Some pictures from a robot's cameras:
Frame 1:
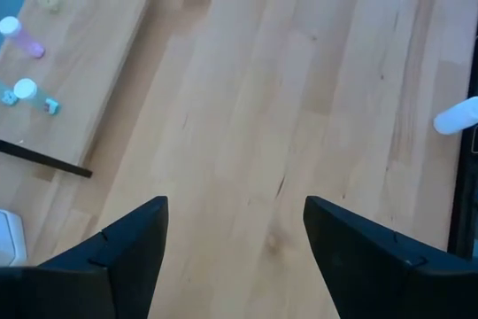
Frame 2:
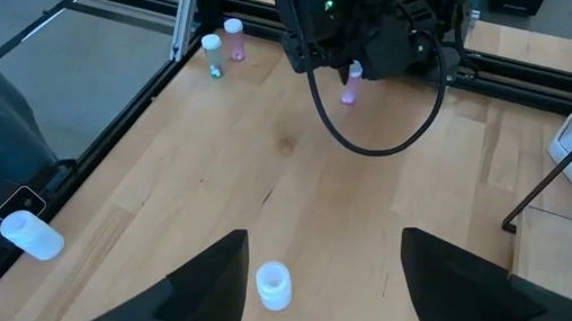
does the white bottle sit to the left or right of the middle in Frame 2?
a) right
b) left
b) left

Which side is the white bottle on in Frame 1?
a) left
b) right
b) right

